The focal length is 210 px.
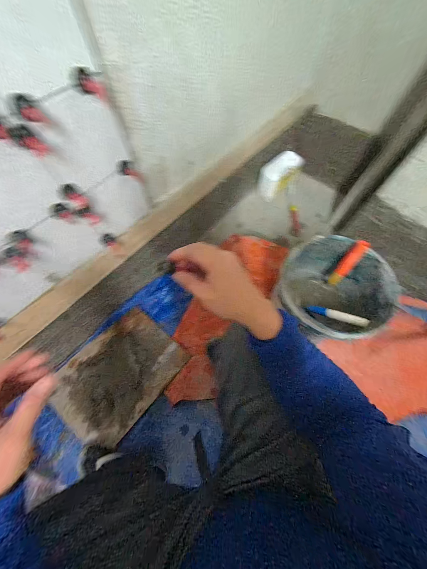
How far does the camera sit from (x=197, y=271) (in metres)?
0.284

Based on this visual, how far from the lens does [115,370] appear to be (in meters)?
0.755

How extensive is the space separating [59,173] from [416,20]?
1031 mm

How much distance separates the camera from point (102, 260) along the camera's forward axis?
1.945ft

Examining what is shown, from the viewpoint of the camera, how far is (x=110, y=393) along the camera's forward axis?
729 mm

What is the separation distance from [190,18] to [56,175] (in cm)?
39.4

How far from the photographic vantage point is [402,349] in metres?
0.823

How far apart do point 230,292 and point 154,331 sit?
2.068ft

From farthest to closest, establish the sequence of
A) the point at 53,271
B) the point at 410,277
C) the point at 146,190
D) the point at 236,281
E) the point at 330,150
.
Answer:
the point at 330,150 → the point at 410,277 → the point at 146,190 → the point at 53,271 → the point at 236,281

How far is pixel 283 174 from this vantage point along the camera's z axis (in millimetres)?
1040

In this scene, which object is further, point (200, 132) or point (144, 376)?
point (144, 376)

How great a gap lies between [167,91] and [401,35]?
29.74 inches

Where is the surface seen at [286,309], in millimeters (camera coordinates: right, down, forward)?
(214, 74, 622)

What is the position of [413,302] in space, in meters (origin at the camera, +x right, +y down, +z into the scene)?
(0.776, 0.071, 0.819)

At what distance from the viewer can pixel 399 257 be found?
810mm

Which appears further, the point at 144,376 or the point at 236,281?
the point at 144,376

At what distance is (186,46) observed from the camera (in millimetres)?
432

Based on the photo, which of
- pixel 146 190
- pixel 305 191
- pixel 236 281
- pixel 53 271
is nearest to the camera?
pixel 236 281

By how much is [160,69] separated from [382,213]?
32.43 inches

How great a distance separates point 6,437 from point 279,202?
116.0cm

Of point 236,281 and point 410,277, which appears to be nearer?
point 236,281

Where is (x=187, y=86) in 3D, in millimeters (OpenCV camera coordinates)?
(-61, -458, 489)

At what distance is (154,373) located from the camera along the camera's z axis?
772 mm
